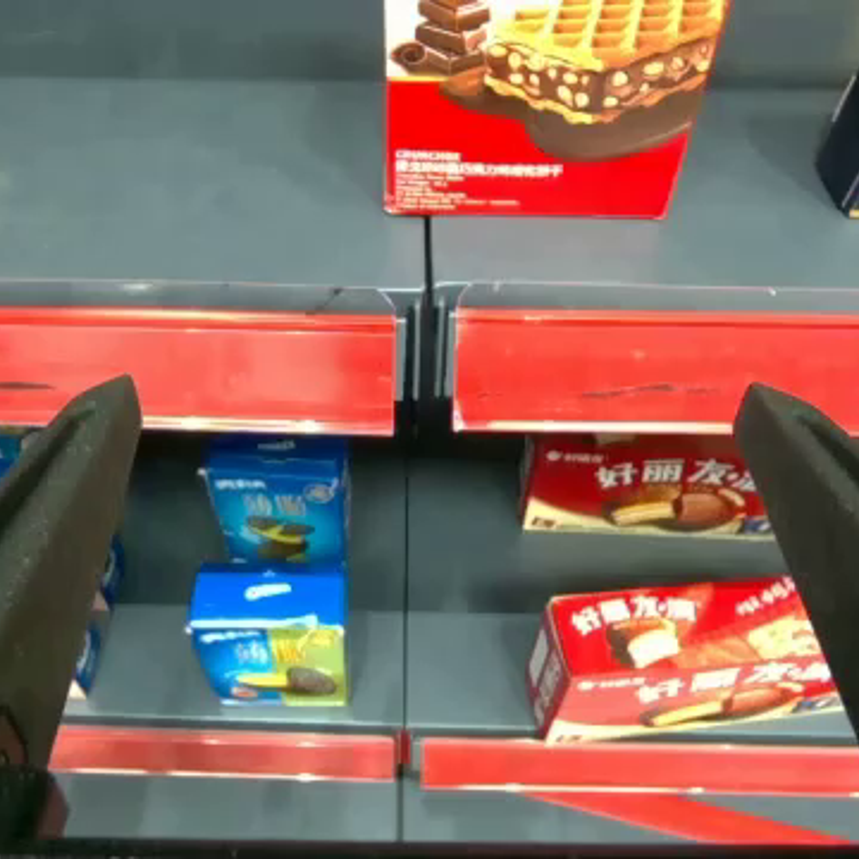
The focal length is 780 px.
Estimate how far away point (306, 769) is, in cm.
57.6
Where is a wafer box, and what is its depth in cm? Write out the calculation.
Location: (542, 87)
Opposite edges: (387, 108), (697, 108)
Apparent size = 697 - 387 = 310 px
Real size ≈ 9.6 cm
Distance = focal length * real size / apparent size = 780 * 9.6 / 310 = 24.2 cm
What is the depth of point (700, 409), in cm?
25.6
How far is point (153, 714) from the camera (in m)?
0.556
